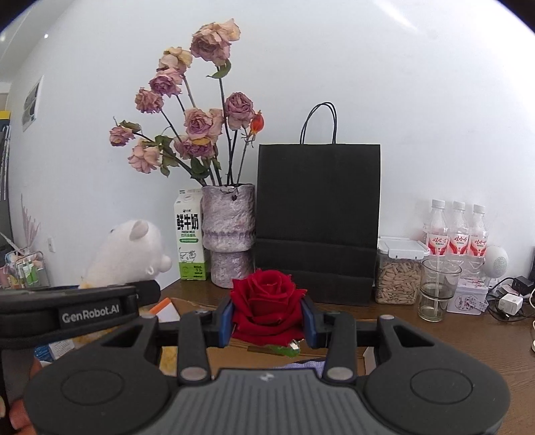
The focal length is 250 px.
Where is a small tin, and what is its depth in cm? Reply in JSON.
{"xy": [467, 296], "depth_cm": 38.4}
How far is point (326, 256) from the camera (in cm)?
48.9
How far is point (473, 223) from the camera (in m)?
0.44
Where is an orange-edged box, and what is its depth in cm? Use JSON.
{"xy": [164, 310], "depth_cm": 35.0}
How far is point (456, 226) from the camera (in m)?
0.45
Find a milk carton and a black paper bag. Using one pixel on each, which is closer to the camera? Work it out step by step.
Milk carton: at (189, 244), depth: about 60.1 cm
Black paper bag: at (317, 221), depth: about 48.3 cm
Depths: 48.3 < 60.1
Closer: black paper bag
